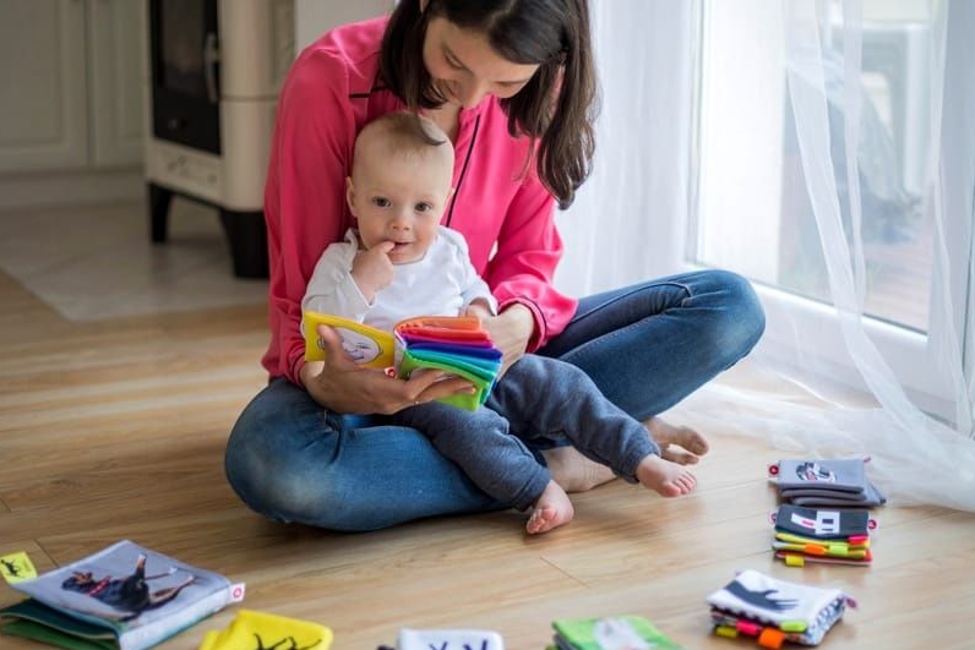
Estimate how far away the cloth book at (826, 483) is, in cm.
200.8
